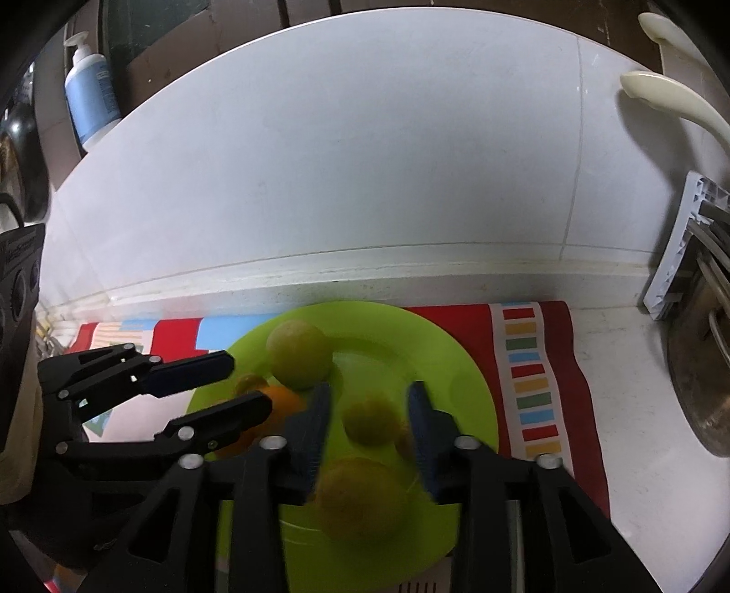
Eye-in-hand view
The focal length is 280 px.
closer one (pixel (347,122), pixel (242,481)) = pixel (242,481)
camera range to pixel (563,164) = 15 centimeters
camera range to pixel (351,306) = 23 centimeters
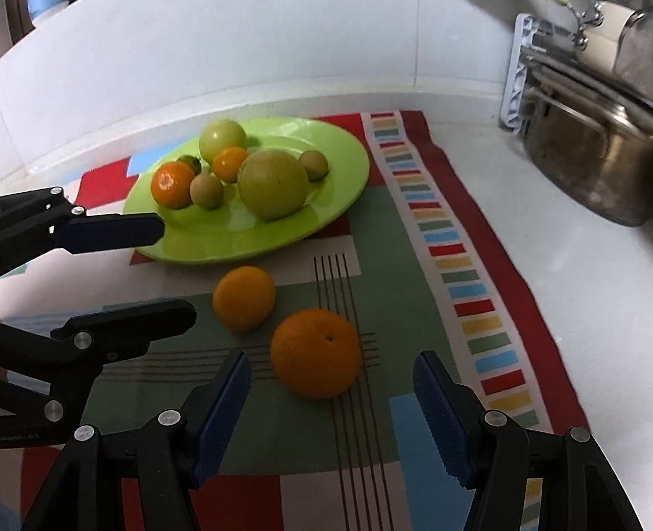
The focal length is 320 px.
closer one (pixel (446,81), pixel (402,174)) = pixel (402,174)
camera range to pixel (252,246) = 19 centimeters
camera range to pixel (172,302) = 11 centimeters
